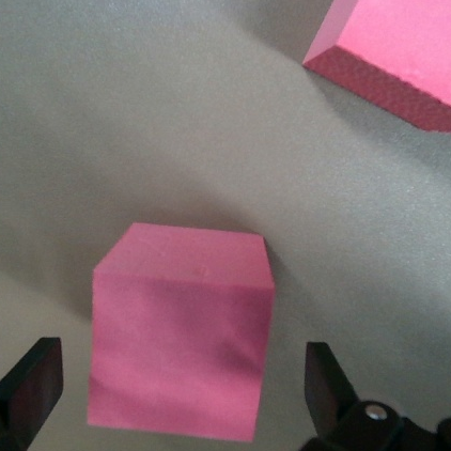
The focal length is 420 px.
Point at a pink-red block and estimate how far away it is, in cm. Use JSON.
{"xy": [182, 330], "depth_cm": 13.5}
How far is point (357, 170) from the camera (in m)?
0.18
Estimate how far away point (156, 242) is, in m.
0.17
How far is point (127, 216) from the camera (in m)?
0.19
